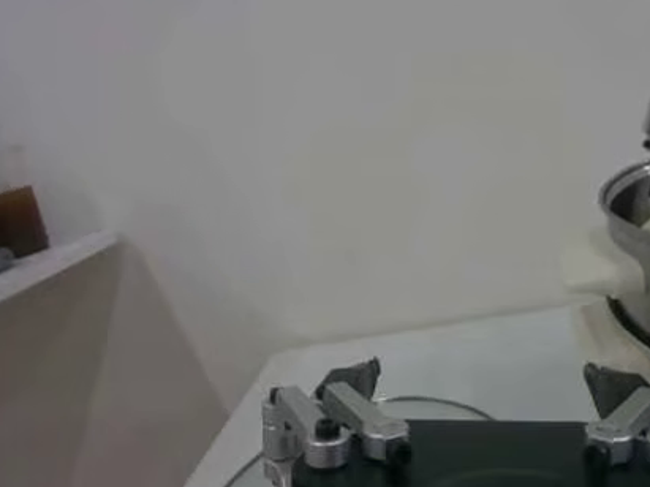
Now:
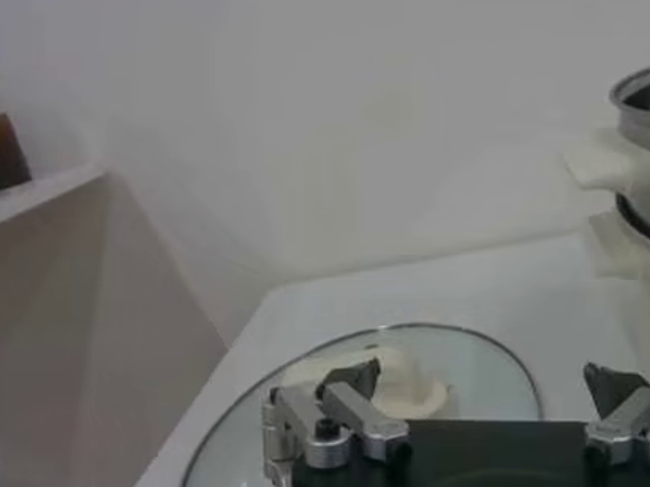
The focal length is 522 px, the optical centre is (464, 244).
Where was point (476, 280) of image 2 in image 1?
[476, 351]
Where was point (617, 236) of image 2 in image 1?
[607, 330]
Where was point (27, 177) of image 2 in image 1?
[45, 245]
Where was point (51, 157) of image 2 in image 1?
[68, 225]
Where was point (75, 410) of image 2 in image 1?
[71, 472]
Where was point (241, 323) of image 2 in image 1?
[242, 387]
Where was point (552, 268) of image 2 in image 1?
[550, 340]
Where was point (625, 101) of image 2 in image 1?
[612, 207]
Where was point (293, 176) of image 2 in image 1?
[299, 246]
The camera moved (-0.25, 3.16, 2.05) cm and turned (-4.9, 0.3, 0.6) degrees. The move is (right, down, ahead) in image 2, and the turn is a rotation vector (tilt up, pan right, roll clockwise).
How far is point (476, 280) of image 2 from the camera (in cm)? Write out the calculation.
Match in image 1: (476, 351)
Lens distortion: small
Without the rotation = (476, 351) rotated by (4.9, -0.3, -0.6) degrees = (474, 305)
Parallax in y = 305 - 280 = 25 px
Pixels from centre = 305 - 244 = 61 px
Depth = (focal length * move down - pixels from centre * move ahead) / parallax = (522 * 3.16 - 61 * 2.05) / 25 = (1649.52 - 125.05) / 25 = 1524.47 / 25 = 61.0 cm
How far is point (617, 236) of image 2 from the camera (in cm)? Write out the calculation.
Match in image 1: (607, 330)
Lens distortion: small
Without the rotation = (607, 330) rotated by (4.9, -0.3, -0.6) degrees = (603, 283)
Parallax in y = 283 - 236 = 47 px
Pixels from centre = 283 - 244 = 39 px
Depth = (focal length * move down - pixels from centre * move ahead) / parallax = (522 * 3.16 - 39 * 2.05) / 47 = (1649.52 - 79.95) / 47 = 1569.57 / 47 = 33.4 cm
